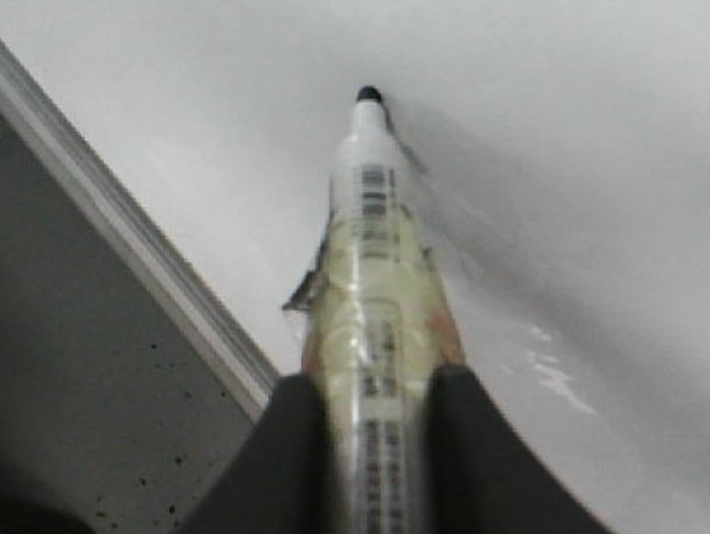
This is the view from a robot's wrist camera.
**Question:** camera to pixel (265,385) distance pls
Measure in cm.
**Answer:** 23.3 cm

**Question:** Estimate the depth separation of pixel (196,420) relative to pixel (530,181). Measure in cm.
**Answer:** 91.9 cm

**Question:** Range to pixel (385,295) in cm?
**Answer:** 12.0 cm

**Question:** Which is further off, pixel (149,354) or pixel (217,314)?
**Answer:** pixel (149,354)

**Question:** I'd like the distance from the camera to pixel (586,406). Measure in cm.
**Answer:** 16.4 cm

**Question:** What's the straight distance from pixel (265,385) over to pixel (149,354) in cm?
**Answer:** 89.5 cm

**Question:** What distance is there between pixel (530,181) and pixel (385,295) in cm?
**Answer:** 4.5 cm

**Question:** Distance from pixel (196,420) to pixel (217,314) in cm?
**Answer:** 86.5 cm

